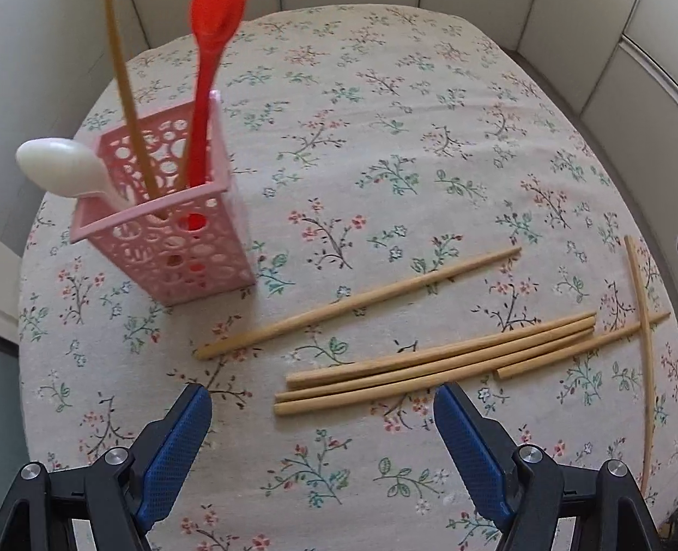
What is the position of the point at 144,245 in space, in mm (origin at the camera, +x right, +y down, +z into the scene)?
(-93, -16, 142)

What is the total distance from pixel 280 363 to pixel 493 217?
7.69 inches

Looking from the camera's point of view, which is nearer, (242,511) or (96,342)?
(242,511)

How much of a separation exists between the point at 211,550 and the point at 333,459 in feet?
0.33

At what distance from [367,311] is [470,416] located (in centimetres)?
12.8

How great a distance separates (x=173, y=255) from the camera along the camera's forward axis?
158 mm

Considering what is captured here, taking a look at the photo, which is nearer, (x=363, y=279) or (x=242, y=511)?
(x=242, y=511)

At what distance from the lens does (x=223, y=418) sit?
179mm

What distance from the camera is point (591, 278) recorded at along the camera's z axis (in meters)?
0.23

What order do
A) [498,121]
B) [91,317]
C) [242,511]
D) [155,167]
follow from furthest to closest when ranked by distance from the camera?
[498,121] → [91,317] → [155,167] → [242,511]

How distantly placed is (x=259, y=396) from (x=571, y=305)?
238 millimetres

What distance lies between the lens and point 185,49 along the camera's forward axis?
378mm

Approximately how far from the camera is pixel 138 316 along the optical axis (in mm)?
202

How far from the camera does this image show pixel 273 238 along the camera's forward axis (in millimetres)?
232

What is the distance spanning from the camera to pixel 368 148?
27.8cm

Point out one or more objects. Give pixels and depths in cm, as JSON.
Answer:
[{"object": "pink perforated holder", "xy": [170, 236], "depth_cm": 14.3}, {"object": "white spoon", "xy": [60, 167], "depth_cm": 10.9}, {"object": "red spoon", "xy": [210, 56], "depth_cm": 12.9}]

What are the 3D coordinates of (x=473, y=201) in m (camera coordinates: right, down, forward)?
(0.109, -0.061, 0.254)

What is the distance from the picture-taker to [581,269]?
23.2 centimetres
